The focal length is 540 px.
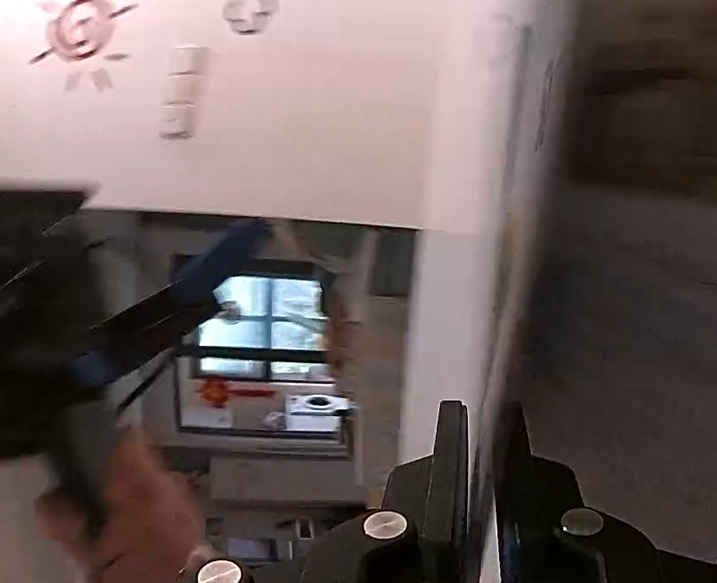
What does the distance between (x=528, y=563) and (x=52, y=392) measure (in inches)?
8.60

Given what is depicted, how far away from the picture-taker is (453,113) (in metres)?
0.552

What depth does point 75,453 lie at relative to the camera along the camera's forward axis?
0.701 ft

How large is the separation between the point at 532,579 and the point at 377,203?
148.8 cm

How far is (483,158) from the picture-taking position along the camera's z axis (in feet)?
1.425

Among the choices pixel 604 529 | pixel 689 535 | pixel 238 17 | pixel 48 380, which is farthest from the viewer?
pixel 238 17

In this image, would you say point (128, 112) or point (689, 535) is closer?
point (689, 535)

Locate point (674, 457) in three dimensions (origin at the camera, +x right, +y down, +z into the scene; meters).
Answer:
(0.112, 0.062, 0.163)

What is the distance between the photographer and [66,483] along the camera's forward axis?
0.698ft

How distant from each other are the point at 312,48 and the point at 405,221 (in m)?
0.575

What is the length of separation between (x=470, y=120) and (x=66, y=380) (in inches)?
16.26

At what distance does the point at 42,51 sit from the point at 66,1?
6.86 inches

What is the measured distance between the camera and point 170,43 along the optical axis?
1.390 meters

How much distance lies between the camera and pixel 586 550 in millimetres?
66

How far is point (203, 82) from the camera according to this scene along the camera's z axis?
1417 millimetres

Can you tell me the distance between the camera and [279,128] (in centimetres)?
145.6

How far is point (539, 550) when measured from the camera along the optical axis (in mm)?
72

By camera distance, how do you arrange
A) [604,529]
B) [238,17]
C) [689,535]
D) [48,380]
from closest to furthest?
[604,529] → [689,535] → [48,380] → [238,17]

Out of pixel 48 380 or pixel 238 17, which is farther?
pixel 238 17

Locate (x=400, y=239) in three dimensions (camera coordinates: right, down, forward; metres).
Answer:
(0.130, -0.162, 1.663)

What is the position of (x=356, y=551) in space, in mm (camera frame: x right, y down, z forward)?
(-2, 38, 72)

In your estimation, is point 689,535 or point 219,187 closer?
point 689,535

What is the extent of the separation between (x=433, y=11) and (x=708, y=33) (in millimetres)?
1439
